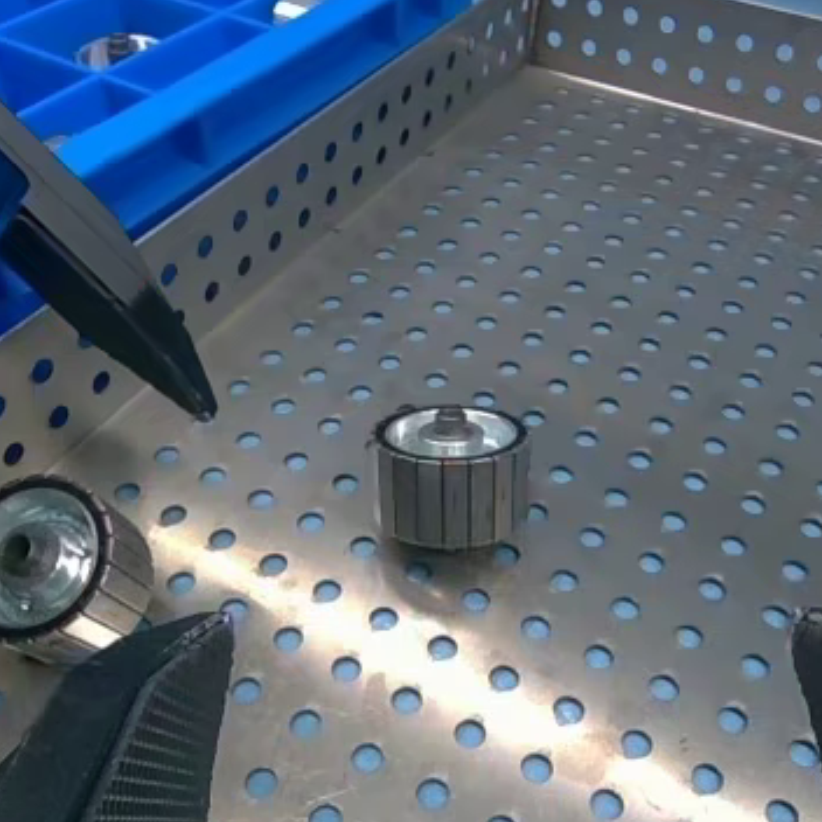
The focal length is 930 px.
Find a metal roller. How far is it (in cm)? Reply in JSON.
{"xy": [451, 461], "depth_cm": 20.9}
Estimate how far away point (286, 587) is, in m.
0.22
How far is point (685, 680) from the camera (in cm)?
21.1
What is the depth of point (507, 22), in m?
0.39
